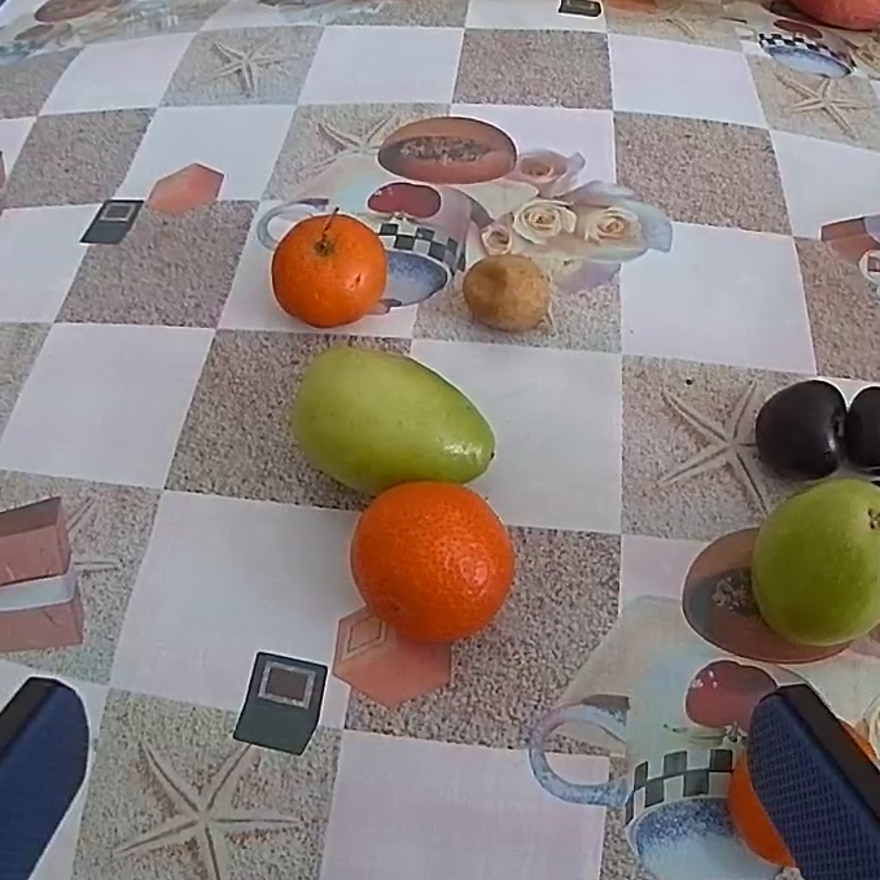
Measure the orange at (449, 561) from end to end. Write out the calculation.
Actual span: about 3.8 cm
Opposite edges: (350, 561), (513, 561)
Span in pixels = 513 - 350 = 163 px
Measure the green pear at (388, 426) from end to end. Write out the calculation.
Actual span: about 5.1 cm
Opposite edges: (301, 383), (481, 473)
Span in pixels = sqrt((481 - 301)^2 + (473 - 383)^2) = 201 px
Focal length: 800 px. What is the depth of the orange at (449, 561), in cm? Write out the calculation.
Depth = focal length * actual span / span in pixels = 800 * 3.8 / 163 = 18.7 cm
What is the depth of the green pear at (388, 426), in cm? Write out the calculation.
Depth = focal length * actual span / span in pixels = 800 * 5.1 / 201 = 20.3 cm
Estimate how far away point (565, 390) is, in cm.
23.7
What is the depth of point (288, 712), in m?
0.19
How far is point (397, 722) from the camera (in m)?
0.19
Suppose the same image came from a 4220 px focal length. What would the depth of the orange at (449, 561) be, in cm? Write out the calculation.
Depth = focal length * actual span / span in pixels = 4220 * 3.8 / 163 = 98.4 cm
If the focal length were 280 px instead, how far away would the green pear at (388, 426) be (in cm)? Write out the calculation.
Depth = focal length * actual span / span in pixels = 280 * 5.1 / 201 = 7.1 cm
